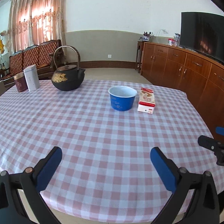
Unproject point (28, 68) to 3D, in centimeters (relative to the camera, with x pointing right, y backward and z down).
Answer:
(-40.1, -36.0, -22.0)

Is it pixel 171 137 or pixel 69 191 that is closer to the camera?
pixel 69 191

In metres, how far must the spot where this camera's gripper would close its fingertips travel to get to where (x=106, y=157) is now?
0.081

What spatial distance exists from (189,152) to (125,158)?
6.73 inches

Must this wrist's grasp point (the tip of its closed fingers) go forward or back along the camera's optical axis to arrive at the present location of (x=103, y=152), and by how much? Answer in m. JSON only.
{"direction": "forward", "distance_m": 0.074}

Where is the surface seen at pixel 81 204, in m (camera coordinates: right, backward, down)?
(-0.046, -0.113, 0.146)

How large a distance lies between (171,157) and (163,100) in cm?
25.4

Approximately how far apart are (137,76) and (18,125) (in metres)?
2.166

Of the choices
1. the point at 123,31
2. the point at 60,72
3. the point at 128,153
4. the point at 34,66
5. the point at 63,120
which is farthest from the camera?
the point at 123,31

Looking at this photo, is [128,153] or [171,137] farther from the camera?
[171,137]

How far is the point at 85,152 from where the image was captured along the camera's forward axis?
19.7cm

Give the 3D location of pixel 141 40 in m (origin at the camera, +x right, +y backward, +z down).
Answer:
(0.741, -2.056, -1.737)

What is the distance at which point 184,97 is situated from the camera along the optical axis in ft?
1.429

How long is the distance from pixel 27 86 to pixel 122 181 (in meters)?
0.578

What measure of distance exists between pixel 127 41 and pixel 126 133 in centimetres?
260.0

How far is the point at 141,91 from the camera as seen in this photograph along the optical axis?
1.157 feet

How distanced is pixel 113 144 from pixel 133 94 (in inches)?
6.69

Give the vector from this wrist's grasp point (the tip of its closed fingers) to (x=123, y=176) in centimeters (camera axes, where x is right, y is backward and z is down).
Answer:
(3.0, -3.3, 7.3)

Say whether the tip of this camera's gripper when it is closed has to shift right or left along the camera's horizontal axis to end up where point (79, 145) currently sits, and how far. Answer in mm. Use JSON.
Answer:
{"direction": "left", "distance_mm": 60}

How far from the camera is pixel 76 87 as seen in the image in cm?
42.5

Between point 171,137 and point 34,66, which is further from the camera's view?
point 34,66

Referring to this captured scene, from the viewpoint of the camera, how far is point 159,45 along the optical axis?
4.343 feet

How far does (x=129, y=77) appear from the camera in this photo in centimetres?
196.9

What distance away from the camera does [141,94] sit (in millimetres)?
339

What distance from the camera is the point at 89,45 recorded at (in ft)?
6.826

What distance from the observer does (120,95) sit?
34.7cm

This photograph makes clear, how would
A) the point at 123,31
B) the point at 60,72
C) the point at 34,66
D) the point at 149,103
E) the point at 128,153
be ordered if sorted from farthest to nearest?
the point at 123,31 > the point at 34,66 > the point at 60,72 > the point at 149,103 > the point at 128,153
